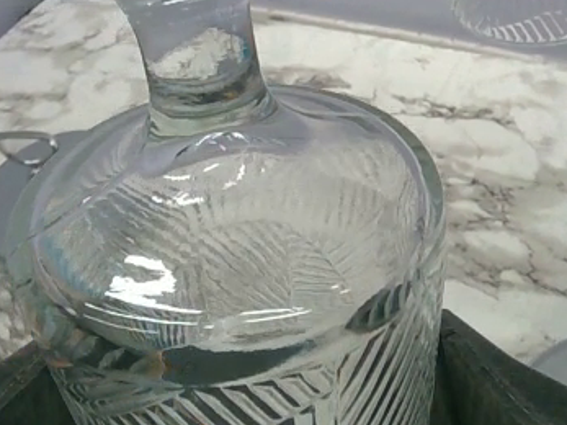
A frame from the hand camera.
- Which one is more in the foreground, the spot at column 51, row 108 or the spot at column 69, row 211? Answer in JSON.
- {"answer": "spot at column 69, row 211"}
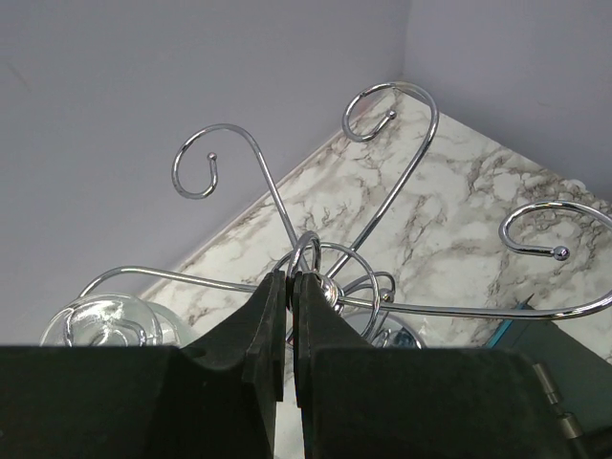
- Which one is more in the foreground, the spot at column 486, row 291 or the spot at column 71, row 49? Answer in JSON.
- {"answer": "spot at column 71, row 49"}
